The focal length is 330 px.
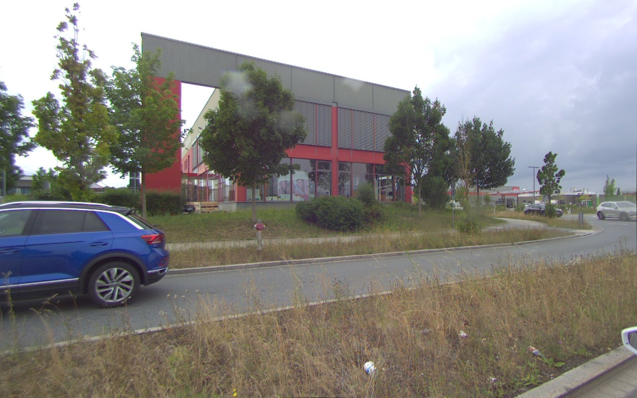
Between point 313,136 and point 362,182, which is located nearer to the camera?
point 362,182

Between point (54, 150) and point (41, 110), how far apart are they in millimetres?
952

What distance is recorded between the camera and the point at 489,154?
1026 inches

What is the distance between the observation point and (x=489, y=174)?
26343 mm

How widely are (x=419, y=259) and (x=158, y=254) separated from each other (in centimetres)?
697

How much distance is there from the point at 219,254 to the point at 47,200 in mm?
11682

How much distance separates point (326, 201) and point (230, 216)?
17.6 ft

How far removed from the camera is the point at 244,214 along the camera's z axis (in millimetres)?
18661

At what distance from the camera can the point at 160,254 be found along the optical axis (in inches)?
215

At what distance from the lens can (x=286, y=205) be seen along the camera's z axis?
22.4 m

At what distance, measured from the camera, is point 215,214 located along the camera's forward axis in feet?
61.1

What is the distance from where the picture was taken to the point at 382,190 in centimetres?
3534

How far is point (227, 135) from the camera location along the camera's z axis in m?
15.0

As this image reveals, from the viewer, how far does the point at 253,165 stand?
53.0 feet

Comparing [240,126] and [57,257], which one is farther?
[240,126]

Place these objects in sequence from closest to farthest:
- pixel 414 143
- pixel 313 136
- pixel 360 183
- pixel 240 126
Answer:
pixel 240 126, pixel 360 183, pixel 414 143, pixel 313 136

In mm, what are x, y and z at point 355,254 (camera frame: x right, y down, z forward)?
(1127, 1642, 10534)

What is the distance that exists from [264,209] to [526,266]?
1681cm

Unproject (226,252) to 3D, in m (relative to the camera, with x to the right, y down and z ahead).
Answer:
(-2.58, 1.33, 8.91)

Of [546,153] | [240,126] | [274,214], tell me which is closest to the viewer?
[240,126]

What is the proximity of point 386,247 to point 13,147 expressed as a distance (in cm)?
1472

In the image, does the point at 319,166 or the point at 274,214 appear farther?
the point at 319,166

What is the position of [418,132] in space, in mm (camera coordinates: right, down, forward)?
(6846, -4656, 22936)
